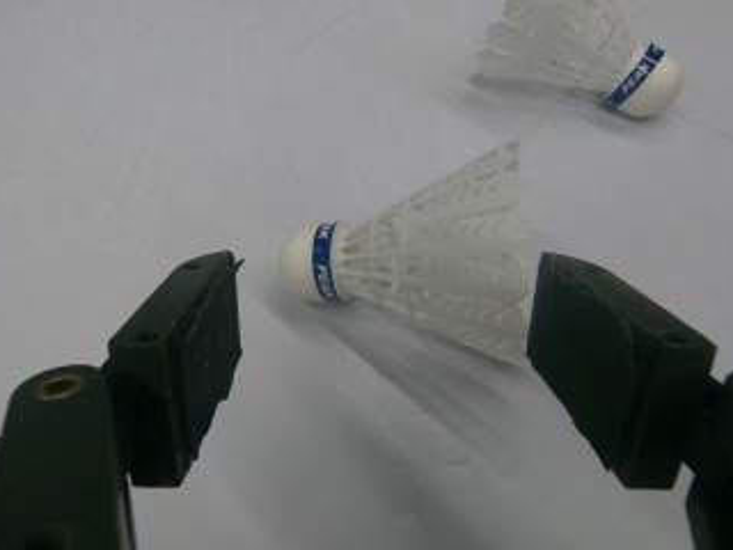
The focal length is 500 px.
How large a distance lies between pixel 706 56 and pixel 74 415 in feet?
0.95

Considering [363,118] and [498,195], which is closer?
[498,195]

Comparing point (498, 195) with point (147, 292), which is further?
point (147, 292)

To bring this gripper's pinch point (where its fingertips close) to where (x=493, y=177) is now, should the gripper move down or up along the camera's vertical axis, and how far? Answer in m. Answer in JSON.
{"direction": "up", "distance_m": 0.034}

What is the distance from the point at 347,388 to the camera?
0.16 meters

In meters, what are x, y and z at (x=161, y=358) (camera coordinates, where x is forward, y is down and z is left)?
(0.068, 0.012, 0.028)

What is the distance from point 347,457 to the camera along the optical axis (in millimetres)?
146

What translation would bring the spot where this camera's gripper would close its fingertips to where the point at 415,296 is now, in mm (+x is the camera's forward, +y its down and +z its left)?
(34, 0, -10)

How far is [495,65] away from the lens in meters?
0.21

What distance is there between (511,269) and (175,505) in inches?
4.55

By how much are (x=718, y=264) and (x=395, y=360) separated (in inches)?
4.71

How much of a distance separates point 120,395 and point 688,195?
8.19 inches

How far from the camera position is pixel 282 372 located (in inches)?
6.28

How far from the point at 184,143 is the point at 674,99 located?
205 millimetres

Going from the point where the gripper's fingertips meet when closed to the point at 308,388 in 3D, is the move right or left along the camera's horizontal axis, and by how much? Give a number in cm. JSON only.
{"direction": "left", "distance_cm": 2.2}

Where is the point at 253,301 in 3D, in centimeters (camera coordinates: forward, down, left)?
(17.3, 0.9, 4.0)

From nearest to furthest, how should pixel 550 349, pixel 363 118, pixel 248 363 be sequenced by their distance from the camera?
pixel 550 349
pixel 248 363
pixel 363 118

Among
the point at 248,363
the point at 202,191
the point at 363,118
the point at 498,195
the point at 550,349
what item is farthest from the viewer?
the point at 363,118

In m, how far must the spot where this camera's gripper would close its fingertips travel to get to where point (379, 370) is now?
0.05

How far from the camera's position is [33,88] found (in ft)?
0.76

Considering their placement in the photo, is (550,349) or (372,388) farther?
(372,388)

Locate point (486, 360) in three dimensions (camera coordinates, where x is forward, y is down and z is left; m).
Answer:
(0.161, 0.028, -0.038)

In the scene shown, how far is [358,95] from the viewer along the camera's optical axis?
22.7 cm

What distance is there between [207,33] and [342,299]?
0.590ft

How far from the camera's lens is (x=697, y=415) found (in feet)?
0.23

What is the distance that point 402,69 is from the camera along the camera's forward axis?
0.24 meters

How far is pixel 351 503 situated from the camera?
0.458 ft
